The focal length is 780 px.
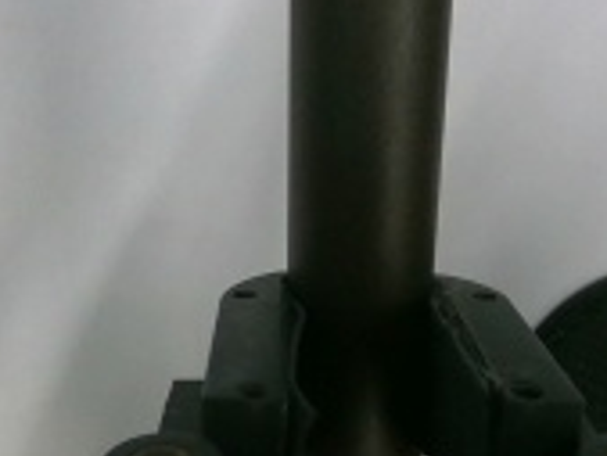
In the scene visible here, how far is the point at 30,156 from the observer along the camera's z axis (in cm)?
13.9

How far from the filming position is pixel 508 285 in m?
0.18

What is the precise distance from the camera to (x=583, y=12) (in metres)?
0.17

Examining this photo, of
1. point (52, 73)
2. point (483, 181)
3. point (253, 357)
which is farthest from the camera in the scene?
point (483, 181)

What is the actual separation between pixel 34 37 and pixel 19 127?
0.051ft

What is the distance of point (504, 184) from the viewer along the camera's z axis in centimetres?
17.4

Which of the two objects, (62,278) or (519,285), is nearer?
(62,278)

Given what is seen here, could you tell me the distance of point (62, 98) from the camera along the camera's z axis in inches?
5.49

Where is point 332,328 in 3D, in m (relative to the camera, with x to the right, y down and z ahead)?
(0.003, 0.011, 0.083)

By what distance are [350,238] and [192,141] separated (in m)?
0.08

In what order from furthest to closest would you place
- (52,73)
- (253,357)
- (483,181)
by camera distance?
1. (483,181)
2. (52,73)
3. (253,357)

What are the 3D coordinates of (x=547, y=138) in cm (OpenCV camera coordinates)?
(5.4, -2.0, 17.6)

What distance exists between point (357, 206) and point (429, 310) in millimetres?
16

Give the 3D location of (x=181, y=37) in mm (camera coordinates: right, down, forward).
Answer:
(-22, -34, 145)

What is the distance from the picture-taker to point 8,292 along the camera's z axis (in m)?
0.14

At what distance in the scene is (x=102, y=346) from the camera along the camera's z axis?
14.9 centimetres

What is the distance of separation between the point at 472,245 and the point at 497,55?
0.133 feet

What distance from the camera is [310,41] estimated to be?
0.08 meters

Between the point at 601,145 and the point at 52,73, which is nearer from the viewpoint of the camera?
the point at 52,73

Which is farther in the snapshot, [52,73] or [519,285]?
[519,285]

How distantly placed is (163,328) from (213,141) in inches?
1.48

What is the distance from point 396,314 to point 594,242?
0.12 meters

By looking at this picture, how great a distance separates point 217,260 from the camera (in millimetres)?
154
